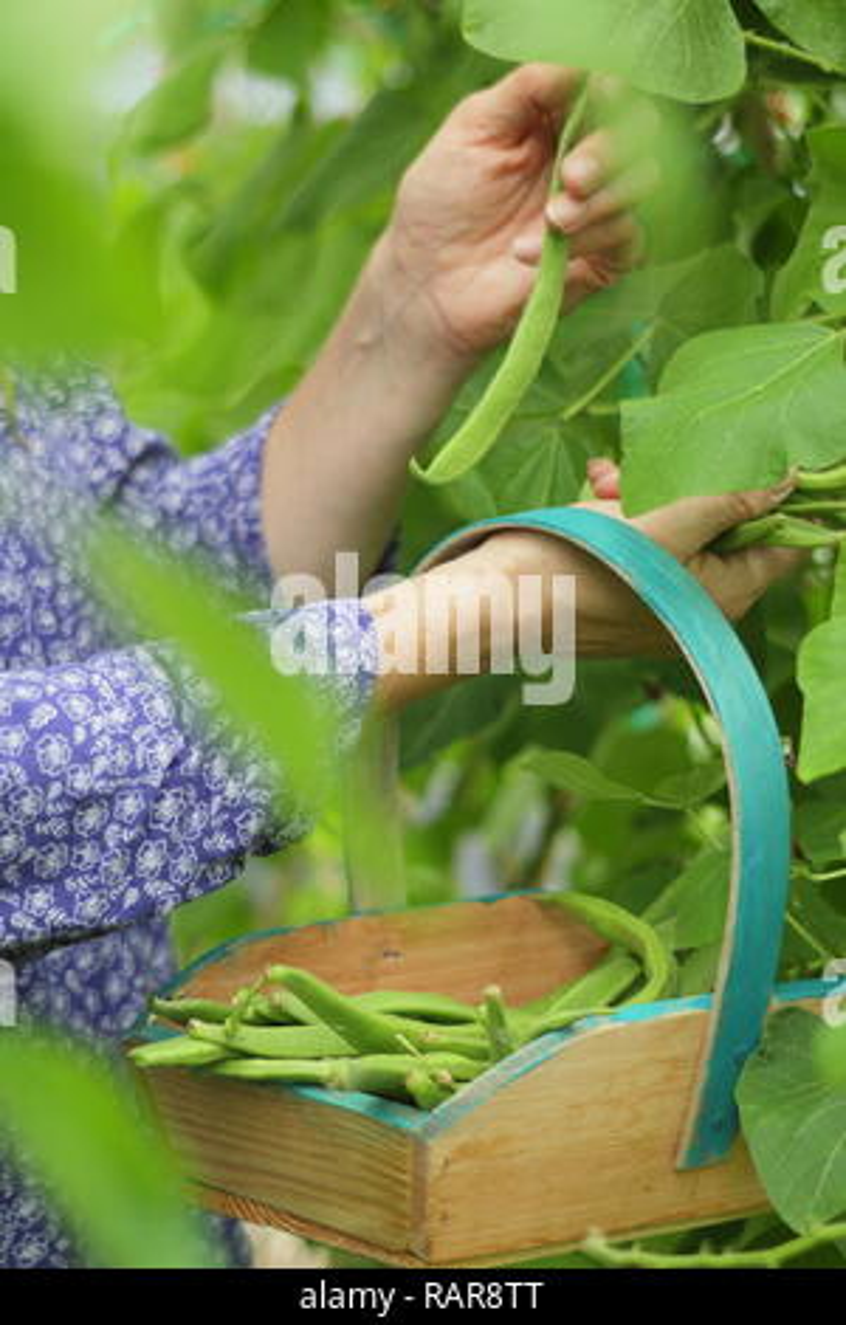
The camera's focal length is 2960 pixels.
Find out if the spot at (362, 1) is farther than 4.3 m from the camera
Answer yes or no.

no

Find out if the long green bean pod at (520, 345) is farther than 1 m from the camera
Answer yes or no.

yes

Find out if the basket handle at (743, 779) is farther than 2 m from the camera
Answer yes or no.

no

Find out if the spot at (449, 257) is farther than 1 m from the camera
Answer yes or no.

yes

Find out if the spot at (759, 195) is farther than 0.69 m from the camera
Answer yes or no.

yes

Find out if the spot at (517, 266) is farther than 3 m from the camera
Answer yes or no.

no

